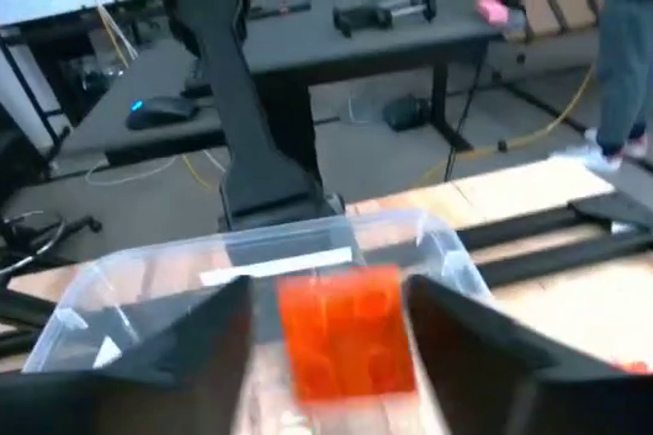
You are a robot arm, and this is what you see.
Is the breadth of the small orange four-stud plastic block at (343, 321) smaller than 4 centimeters? (yes/no)
Answer: yes
